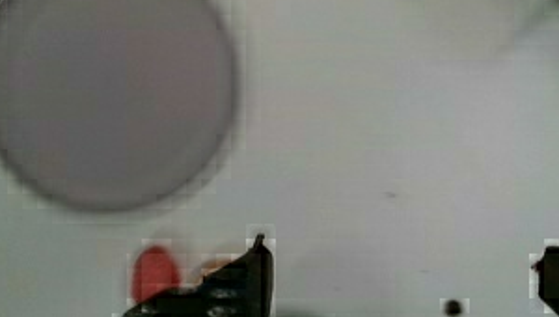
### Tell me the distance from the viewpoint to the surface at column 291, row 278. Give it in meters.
Roughly 0.532 meters.

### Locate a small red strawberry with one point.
column 153, row 271

